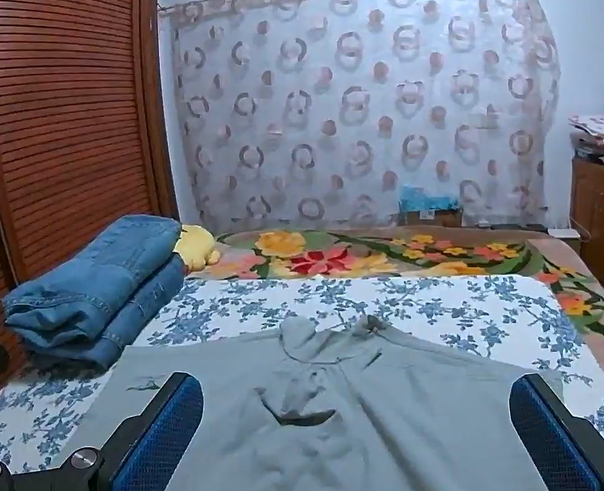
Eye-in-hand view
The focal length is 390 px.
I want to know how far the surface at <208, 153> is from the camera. The surface at <208, 153> lies at roughly 2.36 meters from the camera.
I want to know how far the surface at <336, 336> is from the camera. The surface at <336, 336> lies at roughly 0.32 meters from the camera.
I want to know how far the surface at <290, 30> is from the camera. The surface at <290, 30> lies at roughly 2.01 meters from the camera.
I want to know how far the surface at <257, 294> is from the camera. The surface at <257, 294> lies at roughly 0.43 meters from the camera.
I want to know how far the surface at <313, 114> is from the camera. The surface at <313, 114> lies at roughly 2.13 meters from the camera.
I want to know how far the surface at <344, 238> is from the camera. The surface at <344, 238> lies at roughly 1.49 meters from the camera.
